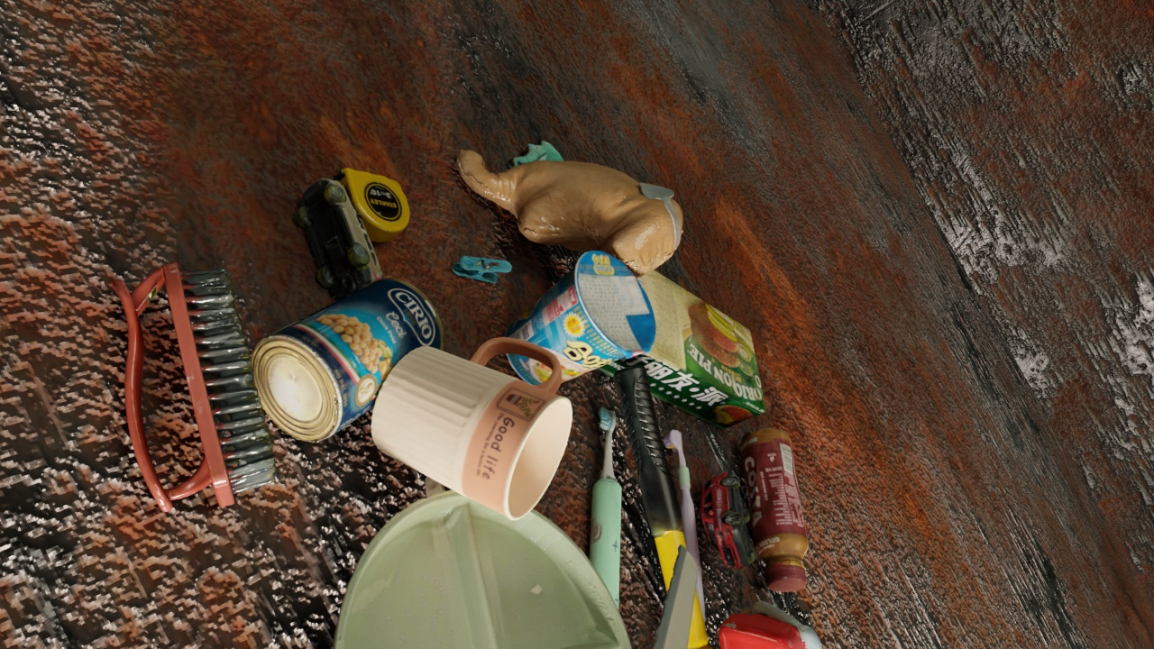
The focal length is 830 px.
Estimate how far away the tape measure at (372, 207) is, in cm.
66.3
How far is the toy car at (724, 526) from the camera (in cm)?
80.8
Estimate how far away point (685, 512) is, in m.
0.792
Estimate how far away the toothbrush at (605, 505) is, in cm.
71.2
